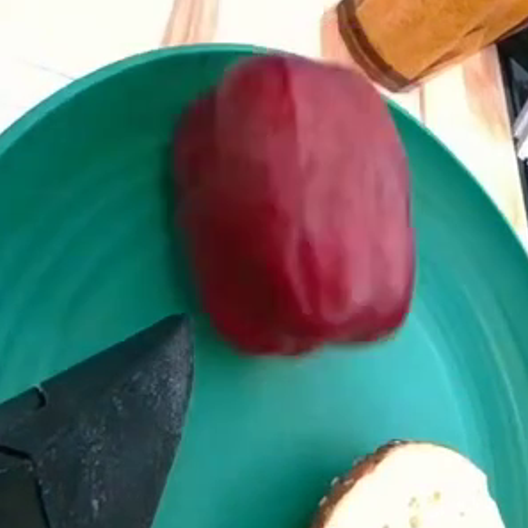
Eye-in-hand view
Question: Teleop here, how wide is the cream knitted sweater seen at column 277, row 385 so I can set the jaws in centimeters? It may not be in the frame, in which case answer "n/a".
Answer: n/a

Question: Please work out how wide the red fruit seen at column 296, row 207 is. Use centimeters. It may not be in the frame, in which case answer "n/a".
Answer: around 6.4 cm

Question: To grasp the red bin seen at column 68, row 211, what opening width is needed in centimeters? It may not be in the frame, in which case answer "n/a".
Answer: n/a

